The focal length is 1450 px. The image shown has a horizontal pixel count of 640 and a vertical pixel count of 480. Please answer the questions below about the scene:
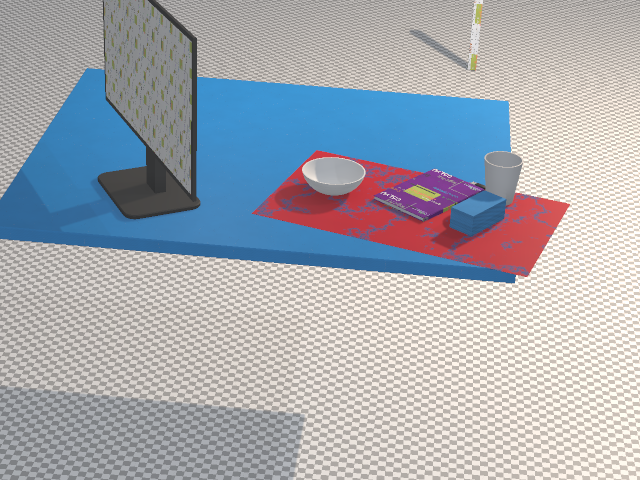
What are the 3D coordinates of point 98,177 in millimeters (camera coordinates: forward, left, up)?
(3142, 481, 136)

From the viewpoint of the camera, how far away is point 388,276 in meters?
4.248

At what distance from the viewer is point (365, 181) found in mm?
3205

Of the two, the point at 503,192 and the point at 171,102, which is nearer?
the point at 171,102

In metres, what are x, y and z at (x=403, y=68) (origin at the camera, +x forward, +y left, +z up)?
(5.724, -0.330, 0.678)

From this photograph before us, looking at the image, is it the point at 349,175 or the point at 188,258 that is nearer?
the point at 349,175

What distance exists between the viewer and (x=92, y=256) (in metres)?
4.275

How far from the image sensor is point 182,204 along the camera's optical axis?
3.046 meters

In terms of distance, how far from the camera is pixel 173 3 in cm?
628.3

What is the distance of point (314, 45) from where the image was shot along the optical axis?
590.6 centimetres

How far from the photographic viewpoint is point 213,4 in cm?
629.5

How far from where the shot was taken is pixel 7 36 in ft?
19.167

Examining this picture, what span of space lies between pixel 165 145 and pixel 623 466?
4.557ft

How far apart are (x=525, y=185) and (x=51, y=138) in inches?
78.25

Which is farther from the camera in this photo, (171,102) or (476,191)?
(476,191)

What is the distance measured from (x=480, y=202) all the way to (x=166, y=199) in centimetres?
66.2

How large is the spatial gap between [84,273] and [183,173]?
1.404 m
